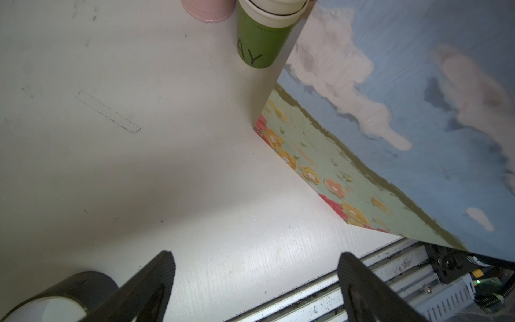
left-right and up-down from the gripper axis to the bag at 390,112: 8.4 cm to the right; 6.3 cm up
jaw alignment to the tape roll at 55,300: 20.3 cm to the left; 11.2 cm down
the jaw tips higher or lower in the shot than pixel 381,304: higher
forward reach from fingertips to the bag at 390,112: 5.0 cm
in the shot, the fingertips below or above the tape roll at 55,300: above
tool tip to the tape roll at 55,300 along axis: 4.4 cm
